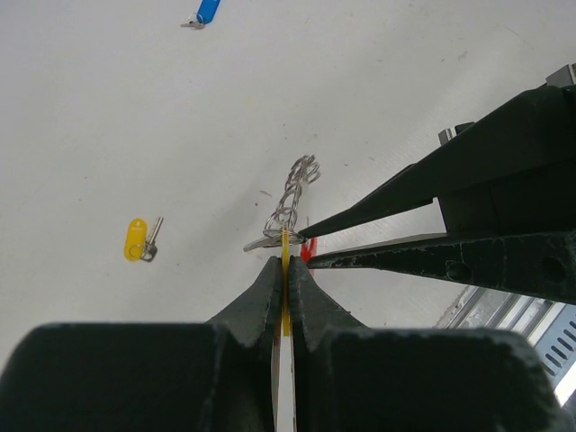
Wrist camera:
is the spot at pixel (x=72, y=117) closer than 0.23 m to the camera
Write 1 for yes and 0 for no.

0

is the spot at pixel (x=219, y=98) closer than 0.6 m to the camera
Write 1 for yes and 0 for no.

1

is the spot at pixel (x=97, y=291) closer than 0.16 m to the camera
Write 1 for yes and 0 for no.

0

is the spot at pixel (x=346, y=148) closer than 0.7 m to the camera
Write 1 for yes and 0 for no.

1

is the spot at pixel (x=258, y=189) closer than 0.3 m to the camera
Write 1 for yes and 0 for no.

0

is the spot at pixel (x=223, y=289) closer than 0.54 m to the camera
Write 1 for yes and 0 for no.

1

